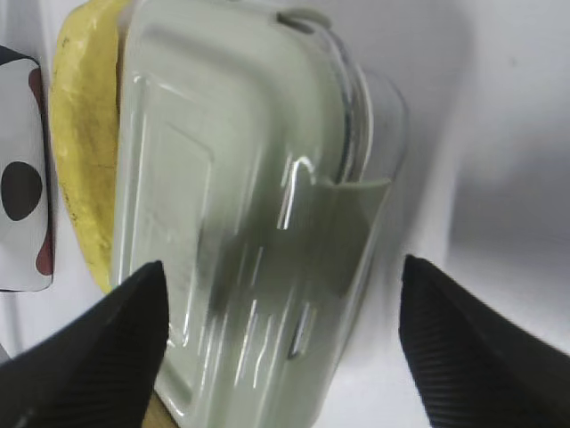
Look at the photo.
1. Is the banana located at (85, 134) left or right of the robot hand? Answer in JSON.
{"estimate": "left"}
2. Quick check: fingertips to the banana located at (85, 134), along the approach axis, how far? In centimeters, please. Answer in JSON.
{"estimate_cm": 17.0}
